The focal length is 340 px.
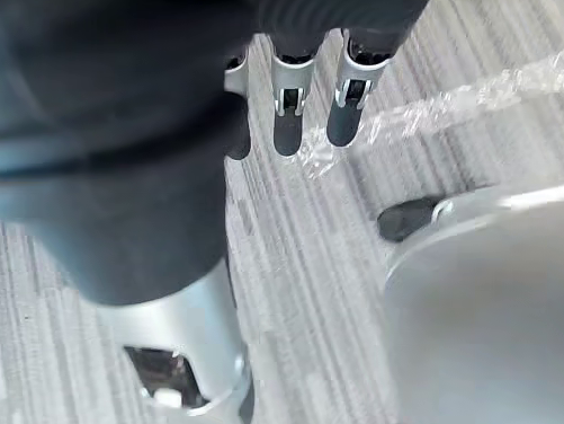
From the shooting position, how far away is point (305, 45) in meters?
0.120

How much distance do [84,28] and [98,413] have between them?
764 millimetres

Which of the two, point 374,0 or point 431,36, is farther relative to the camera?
point 431,36

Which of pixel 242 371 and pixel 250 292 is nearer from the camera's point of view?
pixel 242 371

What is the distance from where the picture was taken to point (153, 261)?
0.047m

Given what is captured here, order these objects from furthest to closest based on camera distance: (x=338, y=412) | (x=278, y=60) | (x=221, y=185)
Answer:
1. (x=338, y=412)
2. (x=278, y=60)
3. (x=221, y=185)

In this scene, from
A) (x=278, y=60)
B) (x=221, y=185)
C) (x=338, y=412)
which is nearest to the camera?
(x=221, y=185)

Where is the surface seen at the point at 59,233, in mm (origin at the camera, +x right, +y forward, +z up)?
(-29, 42, -3)

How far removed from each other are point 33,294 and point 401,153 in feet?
2.527

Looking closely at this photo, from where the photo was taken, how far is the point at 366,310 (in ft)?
1.805

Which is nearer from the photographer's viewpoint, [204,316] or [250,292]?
[204,316]

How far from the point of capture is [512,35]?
58.2 centimetres

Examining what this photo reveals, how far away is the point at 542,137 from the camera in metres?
0.549

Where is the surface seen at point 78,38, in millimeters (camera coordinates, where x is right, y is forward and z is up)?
(-21, 34, 18)

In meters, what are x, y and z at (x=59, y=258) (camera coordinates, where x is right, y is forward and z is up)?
(-0.033, 0.047, -0.007)

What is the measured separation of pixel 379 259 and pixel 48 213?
0.556 m

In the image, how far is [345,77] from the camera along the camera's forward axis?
147mm

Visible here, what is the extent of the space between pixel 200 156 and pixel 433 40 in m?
0.671

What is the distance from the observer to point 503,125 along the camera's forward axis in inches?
22.09

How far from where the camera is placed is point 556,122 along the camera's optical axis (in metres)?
0.550

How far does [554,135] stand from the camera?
547 millimetres

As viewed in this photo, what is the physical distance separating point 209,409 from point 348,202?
527 millimetres

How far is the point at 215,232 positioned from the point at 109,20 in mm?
30
